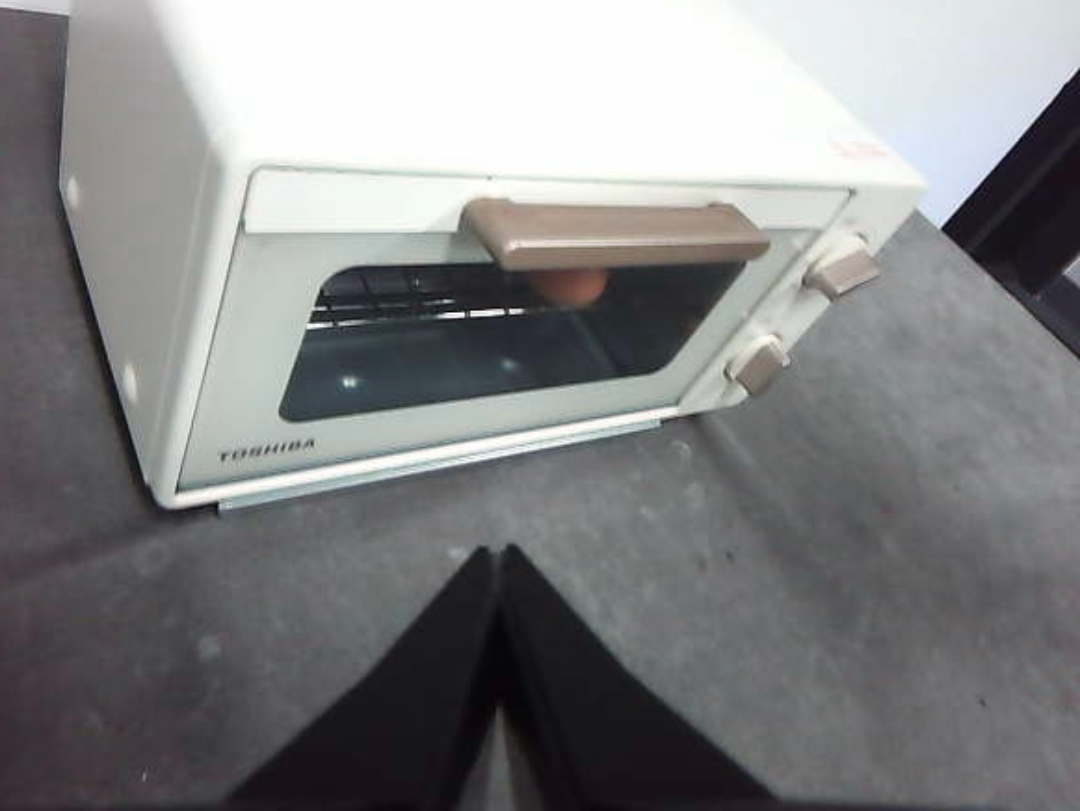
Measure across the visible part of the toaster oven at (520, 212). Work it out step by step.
Real size: about 42.2 cm
Edge pixels: (67, 212), (908, 212)
Size in the image = 908 - 67 = 841 px
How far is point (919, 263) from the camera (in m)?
0.913
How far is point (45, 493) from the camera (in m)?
0.361
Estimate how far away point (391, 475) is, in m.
0.417
